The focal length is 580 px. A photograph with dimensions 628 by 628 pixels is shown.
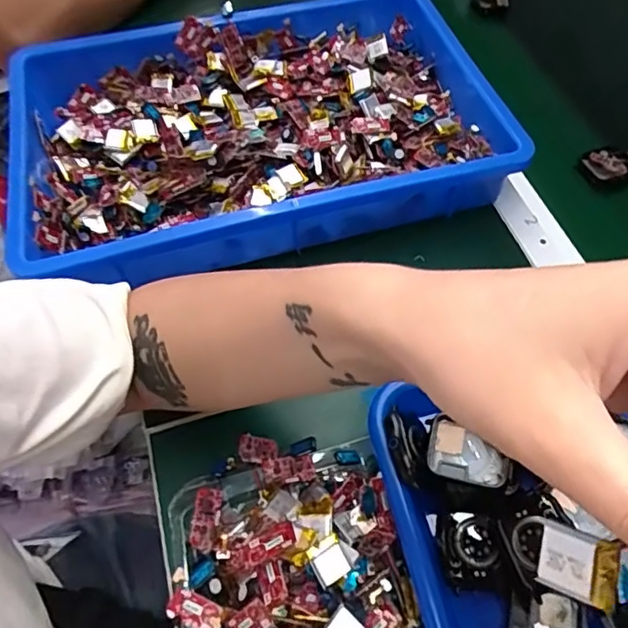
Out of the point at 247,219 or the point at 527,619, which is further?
the point at 247,219

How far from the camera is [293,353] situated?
0.761 ft

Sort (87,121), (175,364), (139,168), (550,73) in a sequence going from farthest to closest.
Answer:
(550,73)
(87,121)
(139,168)
(175,364)

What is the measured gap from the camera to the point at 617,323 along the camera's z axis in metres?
0.137

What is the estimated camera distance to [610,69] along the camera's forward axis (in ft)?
4.140

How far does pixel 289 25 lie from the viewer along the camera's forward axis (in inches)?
21.28

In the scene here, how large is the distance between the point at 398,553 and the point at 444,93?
0.379 meters

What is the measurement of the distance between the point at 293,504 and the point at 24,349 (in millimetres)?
157

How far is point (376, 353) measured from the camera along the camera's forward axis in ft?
0.636

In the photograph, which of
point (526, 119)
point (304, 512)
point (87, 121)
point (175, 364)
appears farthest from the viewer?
point (526, 119)

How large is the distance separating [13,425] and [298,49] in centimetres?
43.8

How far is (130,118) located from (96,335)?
290mm

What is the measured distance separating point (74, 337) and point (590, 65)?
1.333 m

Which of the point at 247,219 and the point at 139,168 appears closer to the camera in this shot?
the point at 247,219

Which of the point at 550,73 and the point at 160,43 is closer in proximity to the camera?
the point at 160,43

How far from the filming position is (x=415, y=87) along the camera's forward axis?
0.502 metres

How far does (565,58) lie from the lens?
120.7cm

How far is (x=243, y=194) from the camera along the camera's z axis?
0.455 meters

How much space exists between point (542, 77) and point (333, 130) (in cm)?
102.0

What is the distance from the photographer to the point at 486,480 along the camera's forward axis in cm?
30.1

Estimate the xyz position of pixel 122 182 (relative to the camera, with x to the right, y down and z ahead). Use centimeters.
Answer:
(-15.8, -10.9, 47.9)

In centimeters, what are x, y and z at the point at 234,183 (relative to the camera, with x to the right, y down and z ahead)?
(-6.3, -10.3, 45.5)

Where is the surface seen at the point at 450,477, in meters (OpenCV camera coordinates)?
(0.072, 0.085, 0.306)
